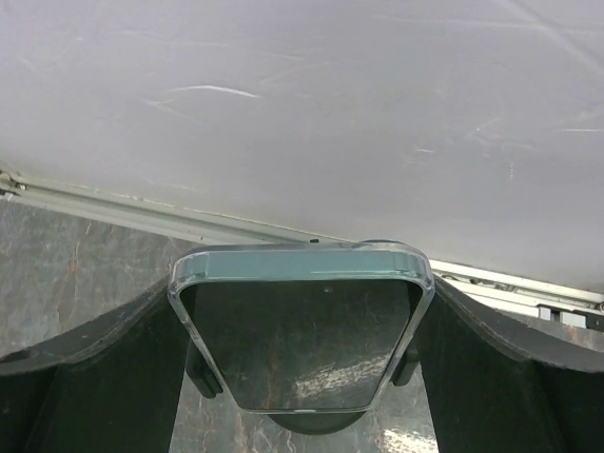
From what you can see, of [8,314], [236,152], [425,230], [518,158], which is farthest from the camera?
[8,314]

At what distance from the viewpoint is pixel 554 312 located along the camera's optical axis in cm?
35.5

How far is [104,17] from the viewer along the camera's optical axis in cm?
24.7

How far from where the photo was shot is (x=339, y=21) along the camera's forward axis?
0.678 feet

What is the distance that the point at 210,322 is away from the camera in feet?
0.424

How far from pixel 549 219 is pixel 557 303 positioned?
0.338 ft

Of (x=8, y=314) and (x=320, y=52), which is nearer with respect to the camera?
(x=320, y=52)

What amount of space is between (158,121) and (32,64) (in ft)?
0.320

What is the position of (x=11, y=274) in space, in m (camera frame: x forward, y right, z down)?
(0.419, -0.294, 0.049)

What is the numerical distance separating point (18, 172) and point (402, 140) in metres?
0.450

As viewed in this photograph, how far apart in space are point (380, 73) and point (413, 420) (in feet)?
0.859

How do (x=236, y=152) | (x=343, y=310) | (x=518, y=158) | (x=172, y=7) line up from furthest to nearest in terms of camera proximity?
(x=236, y=152)
(x=518, y=158)
(x=172, y=7)
(x=343, y=310)

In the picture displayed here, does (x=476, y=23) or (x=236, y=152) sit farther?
(x=236, y=152)

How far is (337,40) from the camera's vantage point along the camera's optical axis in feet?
0.711

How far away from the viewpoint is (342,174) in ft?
1.074

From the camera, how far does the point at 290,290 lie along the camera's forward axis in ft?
0.373

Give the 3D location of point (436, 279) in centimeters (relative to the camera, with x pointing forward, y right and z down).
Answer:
(12.5, 4.1, 1.6)

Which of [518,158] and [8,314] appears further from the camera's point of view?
[8,314]

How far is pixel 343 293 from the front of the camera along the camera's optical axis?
0.380 feet

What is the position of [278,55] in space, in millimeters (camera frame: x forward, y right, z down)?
(237, -13, -99)

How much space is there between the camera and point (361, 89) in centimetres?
24.3

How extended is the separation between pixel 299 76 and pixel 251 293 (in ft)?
0.563

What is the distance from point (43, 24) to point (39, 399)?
0.290 meters
